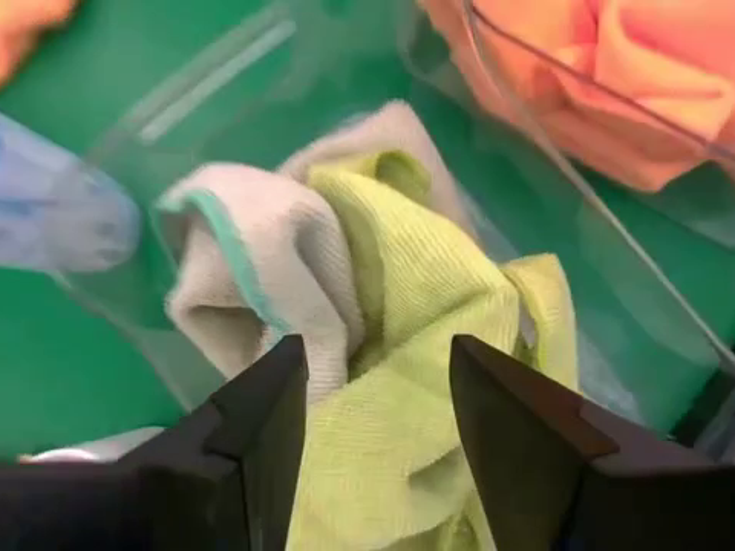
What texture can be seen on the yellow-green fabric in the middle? It has a fine ribbed texture of thin parallel lines.
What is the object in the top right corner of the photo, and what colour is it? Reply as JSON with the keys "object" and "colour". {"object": "cloth", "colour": "orange"}
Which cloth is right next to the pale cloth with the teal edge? The yellow-green cloth
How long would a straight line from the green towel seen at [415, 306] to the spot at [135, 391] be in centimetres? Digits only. 17.9
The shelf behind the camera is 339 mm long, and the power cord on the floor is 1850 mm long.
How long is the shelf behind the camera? 339 mm
